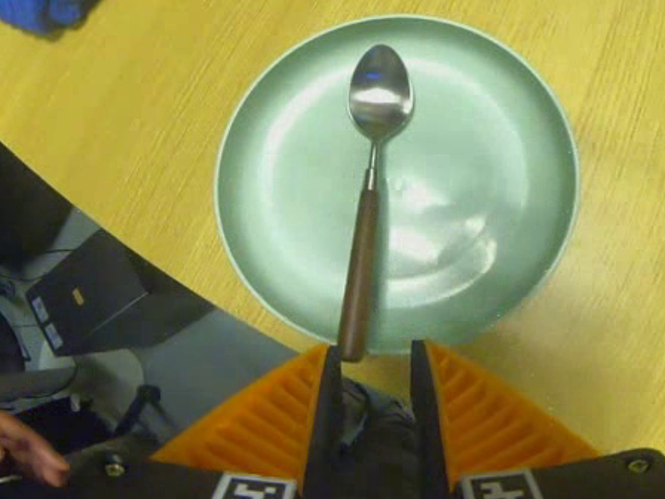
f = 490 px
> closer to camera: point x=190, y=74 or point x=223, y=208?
Point x=223, y=208
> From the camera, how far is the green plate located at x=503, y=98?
10.2 inches
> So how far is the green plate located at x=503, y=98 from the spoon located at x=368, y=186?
3.9 inches
